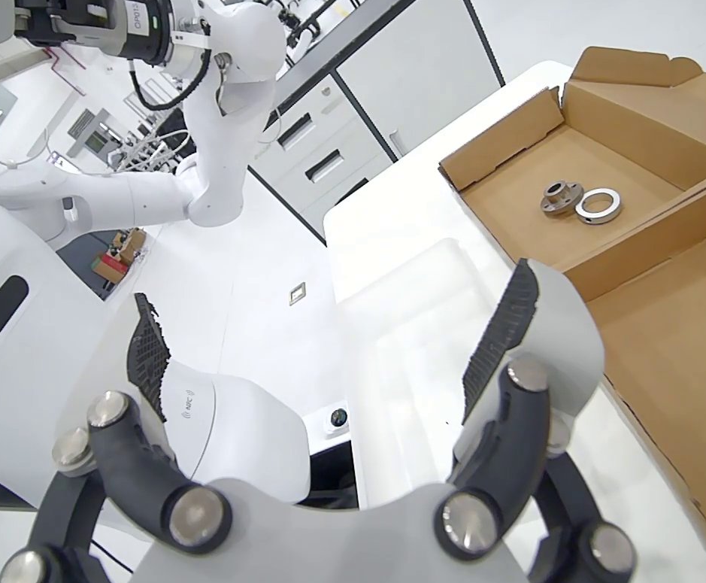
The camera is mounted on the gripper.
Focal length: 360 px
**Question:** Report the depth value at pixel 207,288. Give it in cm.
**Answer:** 324.8 cm

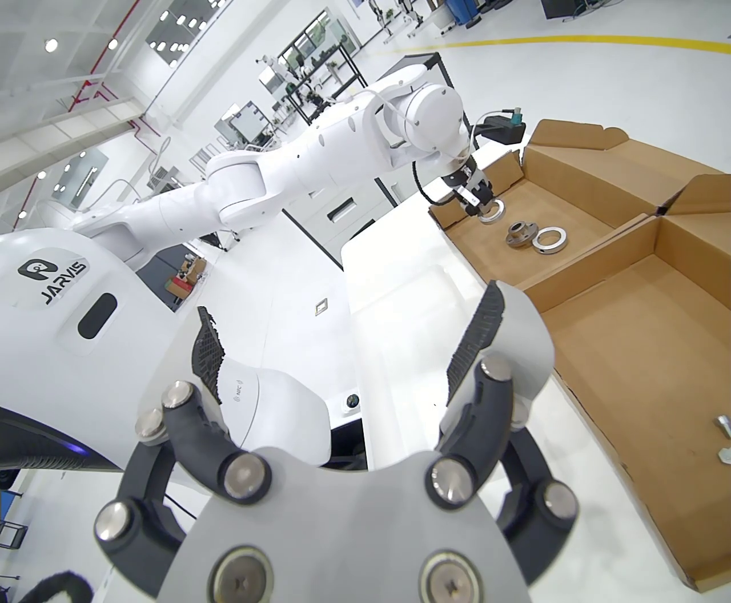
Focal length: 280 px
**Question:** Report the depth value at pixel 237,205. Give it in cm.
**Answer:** 40.5 cm

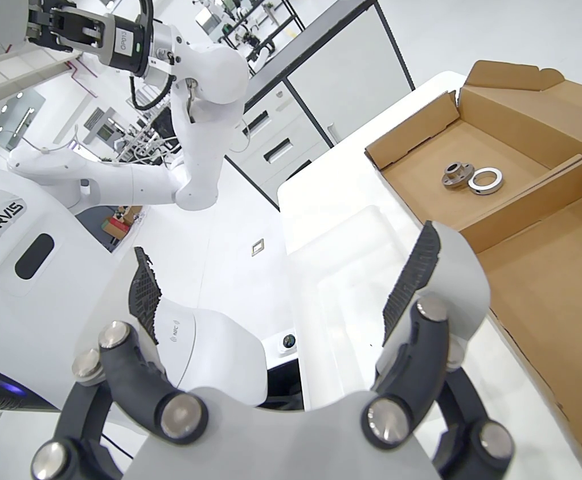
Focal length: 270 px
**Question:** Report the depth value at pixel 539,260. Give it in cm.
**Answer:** 34.6 cm

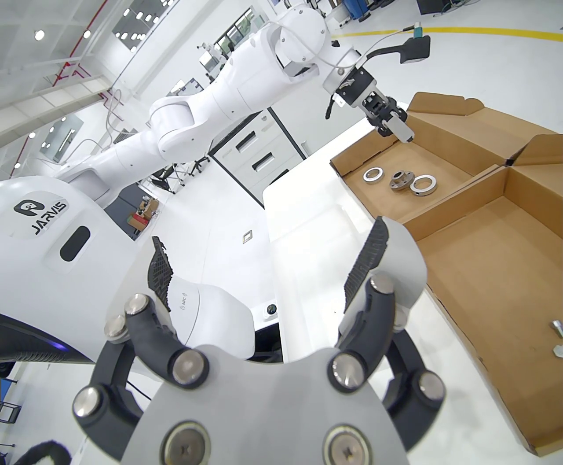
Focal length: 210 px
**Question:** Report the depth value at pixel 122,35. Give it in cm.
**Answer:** 461.5 cm

